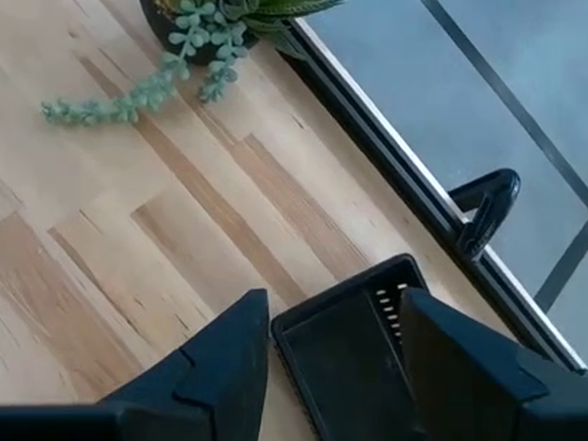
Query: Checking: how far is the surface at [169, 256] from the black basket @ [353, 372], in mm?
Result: approximately 162 mm
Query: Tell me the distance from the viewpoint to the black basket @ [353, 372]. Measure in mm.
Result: approximately 355 mm
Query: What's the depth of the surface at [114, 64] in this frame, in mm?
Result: approximately 356 mm
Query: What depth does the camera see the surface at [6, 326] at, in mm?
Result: approximately 285 mm
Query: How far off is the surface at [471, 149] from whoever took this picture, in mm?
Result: approximately 1703 mm
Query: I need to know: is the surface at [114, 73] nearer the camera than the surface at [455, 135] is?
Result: yes
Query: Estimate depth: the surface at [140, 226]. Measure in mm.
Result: approximately 330 mm
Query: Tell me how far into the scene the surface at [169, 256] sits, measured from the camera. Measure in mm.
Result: approximately 332 mm
